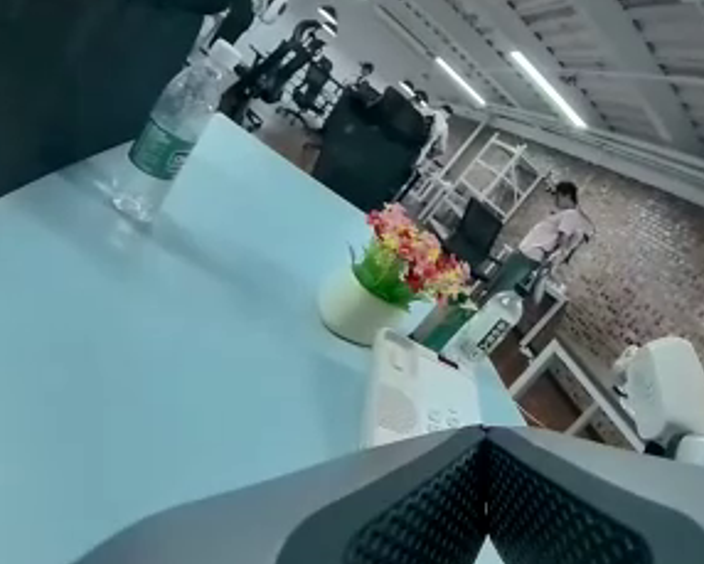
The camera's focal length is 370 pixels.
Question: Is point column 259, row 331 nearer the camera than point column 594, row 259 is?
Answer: Yes.

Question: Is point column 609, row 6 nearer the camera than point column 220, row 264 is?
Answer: No.

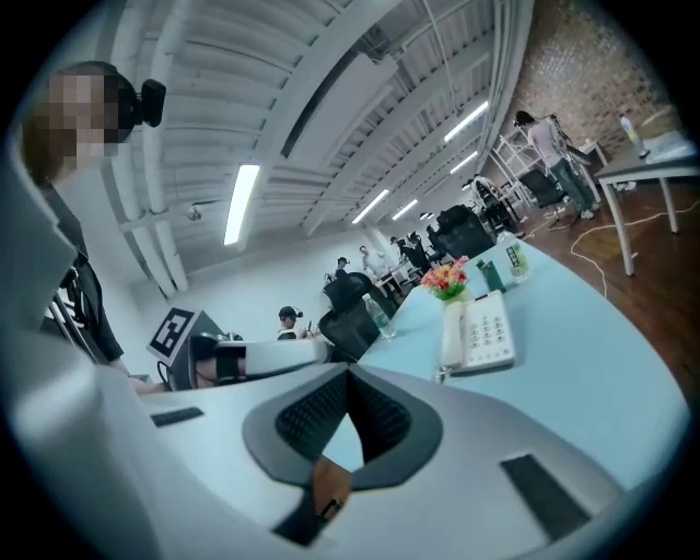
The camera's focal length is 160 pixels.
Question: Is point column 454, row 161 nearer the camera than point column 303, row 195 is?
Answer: No.

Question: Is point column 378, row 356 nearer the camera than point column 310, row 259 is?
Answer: Yes.

